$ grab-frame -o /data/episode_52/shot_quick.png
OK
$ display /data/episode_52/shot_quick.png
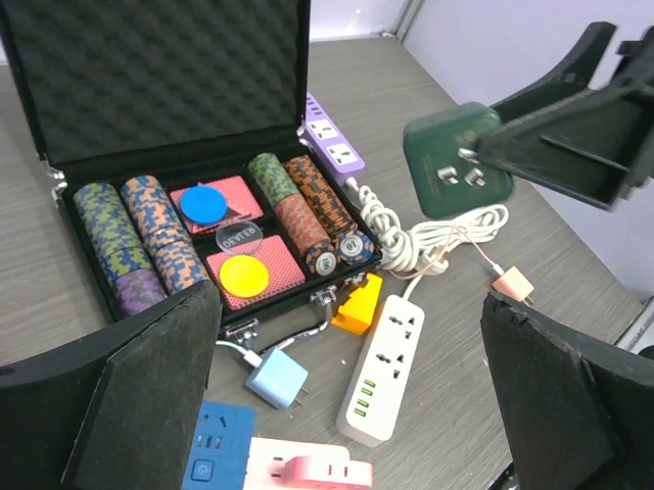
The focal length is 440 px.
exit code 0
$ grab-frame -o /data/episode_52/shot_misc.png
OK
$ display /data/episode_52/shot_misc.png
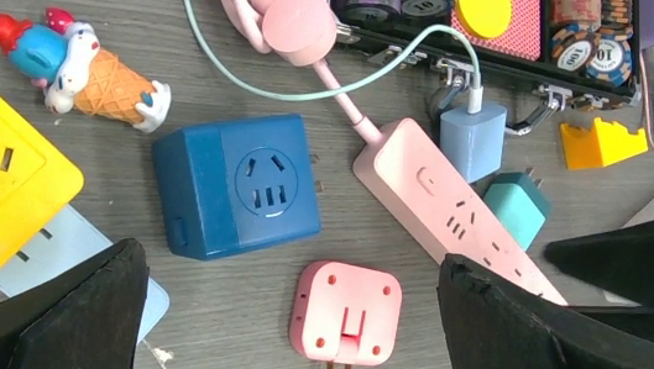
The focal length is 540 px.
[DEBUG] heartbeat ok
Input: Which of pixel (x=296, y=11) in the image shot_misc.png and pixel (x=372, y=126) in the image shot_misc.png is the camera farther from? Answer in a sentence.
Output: Pixel (x=372, y=126) in the image shot_misc.png is further.
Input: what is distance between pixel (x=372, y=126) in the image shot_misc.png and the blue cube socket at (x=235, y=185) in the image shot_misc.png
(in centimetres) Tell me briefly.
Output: About 11.5 cm, straight-line.
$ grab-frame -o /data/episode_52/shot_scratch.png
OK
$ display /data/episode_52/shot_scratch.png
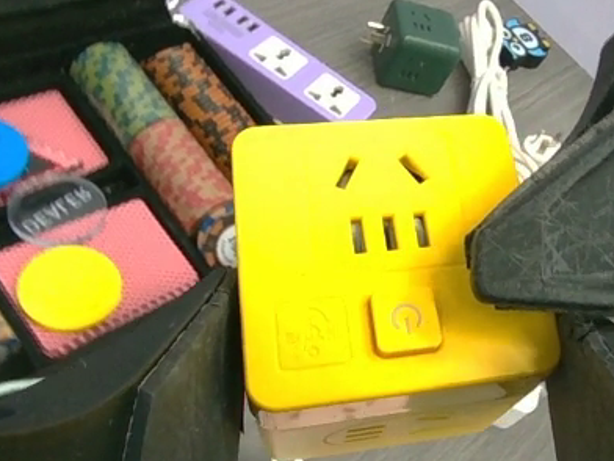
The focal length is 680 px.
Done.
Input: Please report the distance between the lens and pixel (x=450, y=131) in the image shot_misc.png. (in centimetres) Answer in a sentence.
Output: It's 34.2 cm away.
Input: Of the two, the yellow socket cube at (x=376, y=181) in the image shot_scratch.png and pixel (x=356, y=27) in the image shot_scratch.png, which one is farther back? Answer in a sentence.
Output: Pixel (x=356, y=27) in the image shot_scratch.png is the more distant one.
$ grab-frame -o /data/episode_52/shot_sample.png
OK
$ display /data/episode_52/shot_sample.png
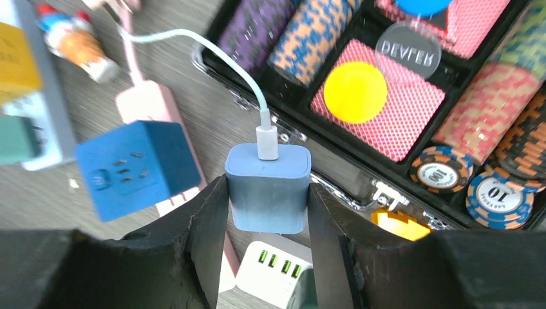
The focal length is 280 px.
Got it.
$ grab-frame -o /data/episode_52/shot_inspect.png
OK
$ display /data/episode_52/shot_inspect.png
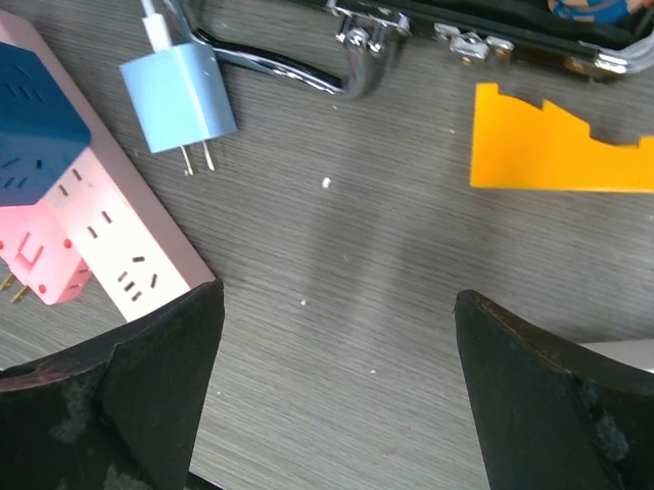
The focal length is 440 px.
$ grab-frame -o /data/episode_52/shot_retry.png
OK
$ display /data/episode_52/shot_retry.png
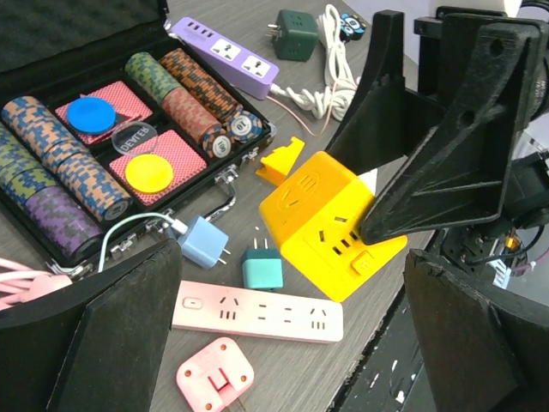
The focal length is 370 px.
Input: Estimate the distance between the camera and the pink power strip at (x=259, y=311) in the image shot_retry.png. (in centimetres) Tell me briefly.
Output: Roughly 38.7 cm from the viewpoint.
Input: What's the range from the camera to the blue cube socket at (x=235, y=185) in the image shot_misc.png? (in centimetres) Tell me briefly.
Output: 23.2 cm, roughly.
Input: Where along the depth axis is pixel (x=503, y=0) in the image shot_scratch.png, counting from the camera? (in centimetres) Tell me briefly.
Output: Approximately 72.7 cm.
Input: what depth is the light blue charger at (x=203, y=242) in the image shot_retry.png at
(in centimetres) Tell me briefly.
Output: 39.8 cm or so.
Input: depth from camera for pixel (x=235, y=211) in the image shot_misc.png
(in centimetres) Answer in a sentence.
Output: Its depth is about 23.1 cm.
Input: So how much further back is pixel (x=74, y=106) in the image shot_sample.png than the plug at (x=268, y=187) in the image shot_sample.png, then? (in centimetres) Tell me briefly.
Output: About 15.7 cm further away.
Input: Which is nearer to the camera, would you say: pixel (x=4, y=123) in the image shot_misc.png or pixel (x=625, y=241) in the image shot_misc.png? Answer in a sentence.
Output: Pixel (x=4, y=123) in the image shot_misc.png is the nearer one.
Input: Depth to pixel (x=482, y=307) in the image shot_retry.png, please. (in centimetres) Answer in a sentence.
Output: The depth is 8.2 cm.
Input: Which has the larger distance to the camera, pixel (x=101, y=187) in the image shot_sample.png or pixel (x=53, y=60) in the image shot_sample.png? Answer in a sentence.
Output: The more distant is pixel (x=53, y=60) in the image shot_sample.png.
